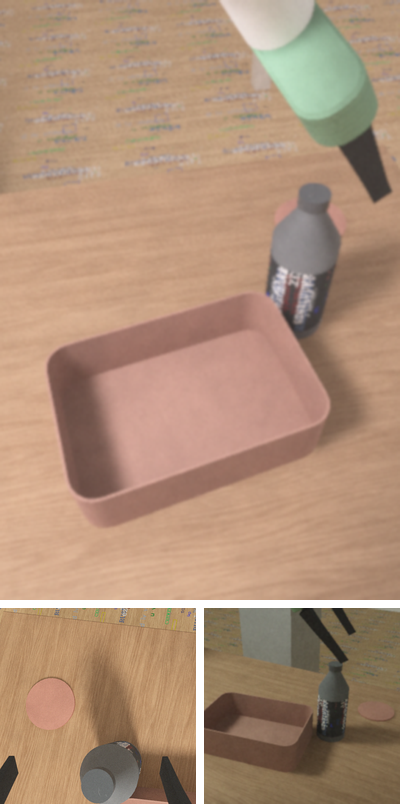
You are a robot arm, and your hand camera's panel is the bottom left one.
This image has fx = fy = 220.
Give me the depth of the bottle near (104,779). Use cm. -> 20
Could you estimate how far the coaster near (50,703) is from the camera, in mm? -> 413
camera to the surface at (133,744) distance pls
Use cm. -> 37
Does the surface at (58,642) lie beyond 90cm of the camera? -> no
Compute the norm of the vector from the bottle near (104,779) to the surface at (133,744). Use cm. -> 19
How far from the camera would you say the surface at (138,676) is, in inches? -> 15
